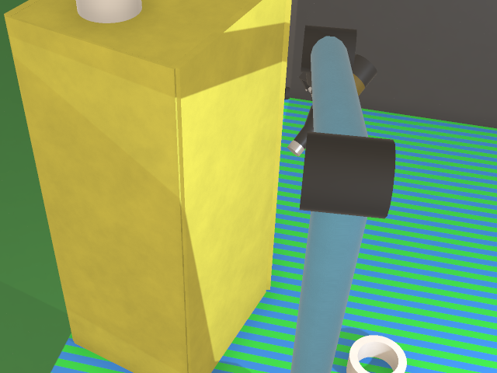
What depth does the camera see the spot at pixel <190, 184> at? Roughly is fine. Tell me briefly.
97 centimetres.
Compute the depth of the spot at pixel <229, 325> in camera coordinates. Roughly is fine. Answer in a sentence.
The depth is 134 centimetres.
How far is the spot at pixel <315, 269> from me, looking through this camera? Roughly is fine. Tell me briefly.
Around 77 centimetres.
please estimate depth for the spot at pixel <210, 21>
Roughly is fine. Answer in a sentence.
It's about 93 centimetres away.
